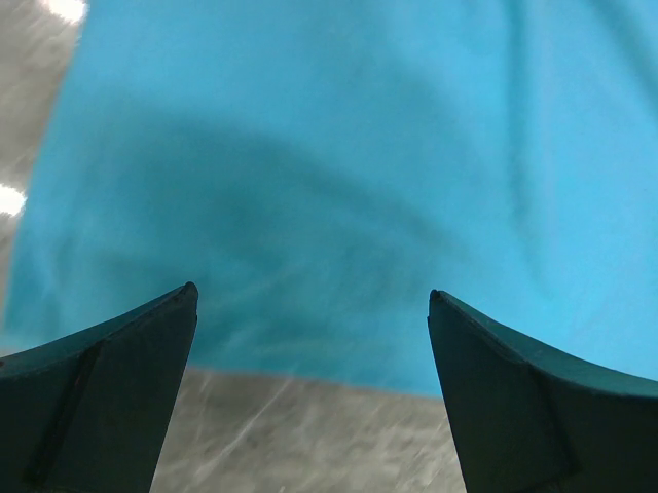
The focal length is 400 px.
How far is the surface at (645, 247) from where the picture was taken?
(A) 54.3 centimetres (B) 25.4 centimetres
(B)
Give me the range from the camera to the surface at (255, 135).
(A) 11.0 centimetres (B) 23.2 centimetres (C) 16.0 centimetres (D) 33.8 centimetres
(C)
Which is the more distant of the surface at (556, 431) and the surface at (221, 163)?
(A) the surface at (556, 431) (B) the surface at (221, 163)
(B)
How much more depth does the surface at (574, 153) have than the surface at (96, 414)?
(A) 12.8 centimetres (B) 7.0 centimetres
(A)
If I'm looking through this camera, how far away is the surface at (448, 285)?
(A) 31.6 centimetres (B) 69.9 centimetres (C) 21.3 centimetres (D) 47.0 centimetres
(C)
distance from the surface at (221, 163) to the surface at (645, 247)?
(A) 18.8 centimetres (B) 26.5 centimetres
(B)
